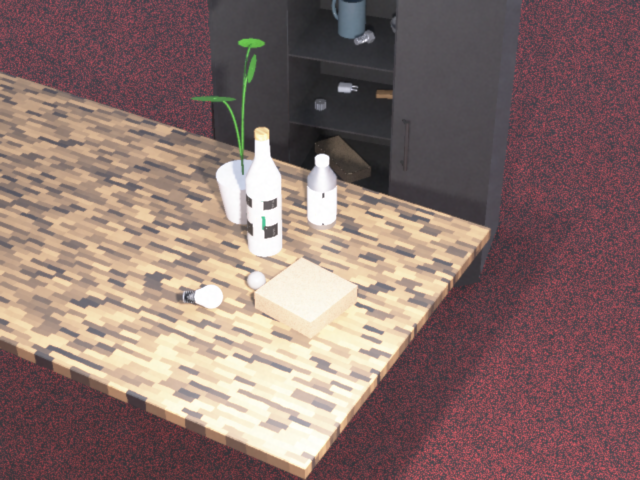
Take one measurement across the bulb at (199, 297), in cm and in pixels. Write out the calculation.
True size ~ 8.0 cm
Endpoints: (183, 297), (221, 297)
Size in pixels = 221 - 183 = 38 px
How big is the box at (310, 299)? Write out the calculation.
True size ~ 16.0 cm
Endpoints: (273, 279), (339, 315)
Size in pixels = sqrt((339 - 273)**2 + (315 - 279)**2) = 75 px
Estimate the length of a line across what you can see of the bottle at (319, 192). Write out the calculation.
True size ~ 6.4 cm
Endpoints: (307, 192), (336, 192)
Size in pixels = 336 - 307 = 29 px
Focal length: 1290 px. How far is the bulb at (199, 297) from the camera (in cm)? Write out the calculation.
Depth = focal length * true size / size in pixels = 1290 * 8.0 / 38 = 271.6 cm
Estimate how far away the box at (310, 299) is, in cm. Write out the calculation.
Depth = focal length * true size / size in pixels = 1290 * 16.0 / 75 = 275.2 cm
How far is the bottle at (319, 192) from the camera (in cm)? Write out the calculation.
Depth = focal length * true size / size in pixels = 1290 * 6.4 / 29 = 284.7 cm
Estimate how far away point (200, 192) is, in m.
3.035
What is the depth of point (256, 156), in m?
2.715
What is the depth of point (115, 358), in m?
2.575
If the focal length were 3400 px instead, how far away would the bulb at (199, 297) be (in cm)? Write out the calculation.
Depth = focal length * true size / size in pixels = 3400 * 8.0 / 38 = 715.8 cm
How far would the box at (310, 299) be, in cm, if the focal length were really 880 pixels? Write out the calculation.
Depth = focal length * true size / size in pixels = 880 * 16.0 / 75 = 187.7 cm
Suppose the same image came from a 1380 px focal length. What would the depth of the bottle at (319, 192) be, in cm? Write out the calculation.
Depth = focal length * true size / size in pixels = 1380 * 6.4 / 29 = 304.6 cm
